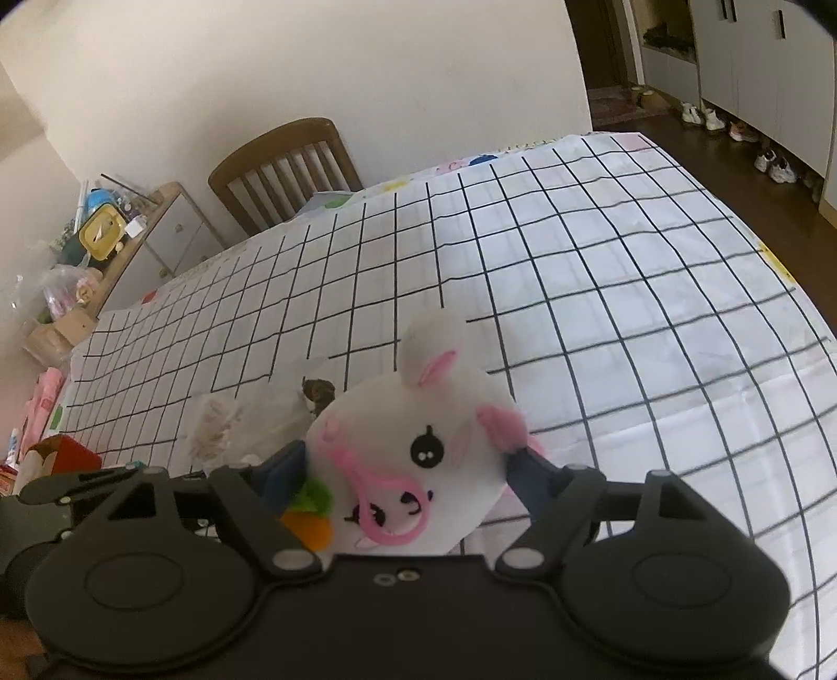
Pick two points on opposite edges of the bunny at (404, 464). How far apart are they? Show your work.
Real size ~ 7.3 cm
Edges: (334, 534), (491, 378)
Size in the image = sqrt((491 - 334)**2 + (534 - 378)**2) = 221 px
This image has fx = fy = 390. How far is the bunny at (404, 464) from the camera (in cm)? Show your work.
Depth = focal length * real size / size in the image = 390 * 7.3 / 221 = 12.9 cm
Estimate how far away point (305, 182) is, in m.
1.011
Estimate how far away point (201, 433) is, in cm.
28.1
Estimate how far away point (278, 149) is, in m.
0.895
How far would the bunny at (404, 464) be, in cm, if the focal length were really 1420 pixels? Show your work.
Depth = focal length * real size / size in the image = 1420 * 7.3 / 221 = 46.9 cm
